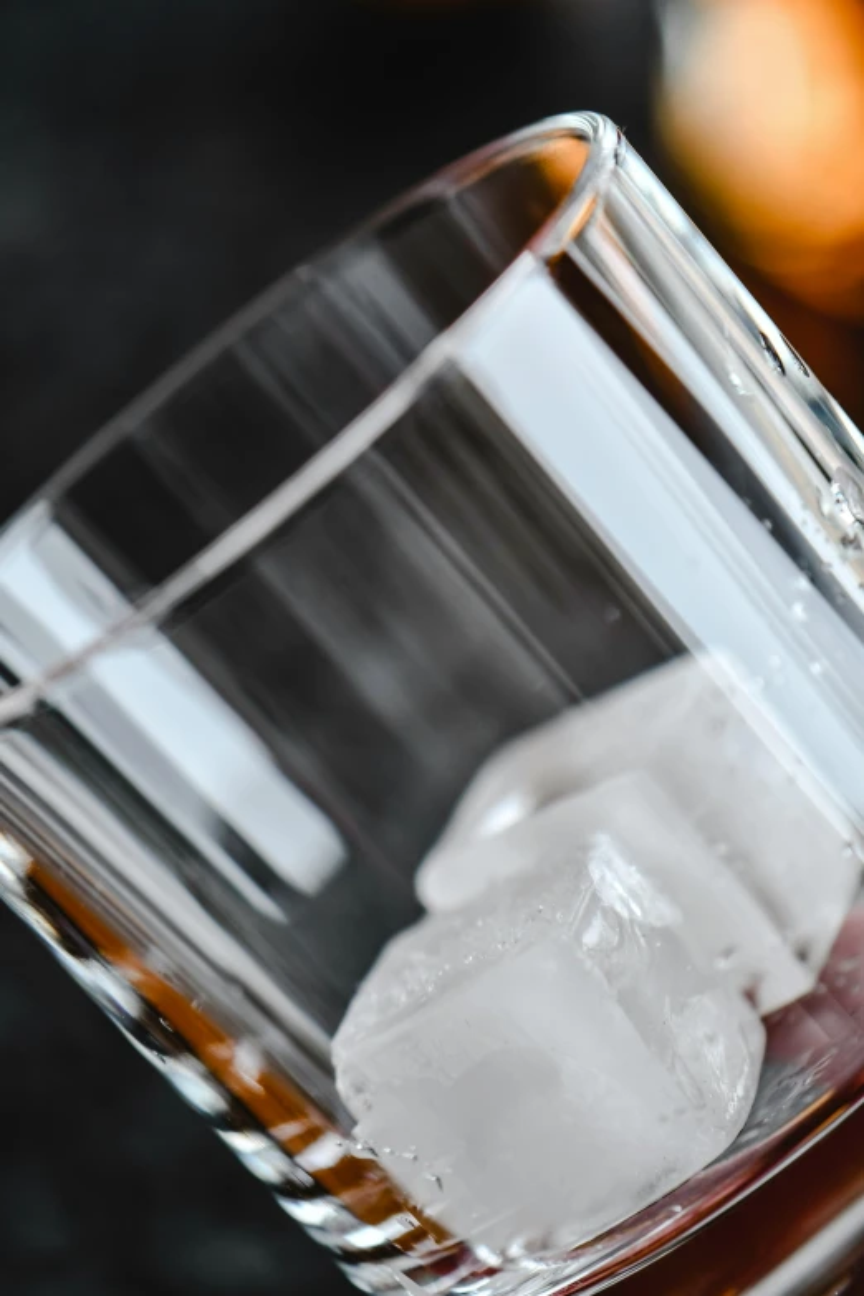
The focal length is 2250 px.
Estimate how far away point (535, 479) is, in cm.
19.1
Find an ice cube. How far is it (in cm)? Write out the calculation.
Position in the image: (548, 1056)
Endpoints: (356, 1136), (724, 984)
Apparent size = sqrt((724 - 356)**2 + (1136 - 984)**2) = 398 px
True size ~ 3.5 cm
Distance = focal length * true size / apparent size = 2250 * 3.5 / 398 = 19.8 cm
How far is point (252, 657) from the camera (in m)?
0.192
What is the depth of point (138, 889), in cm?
20.2
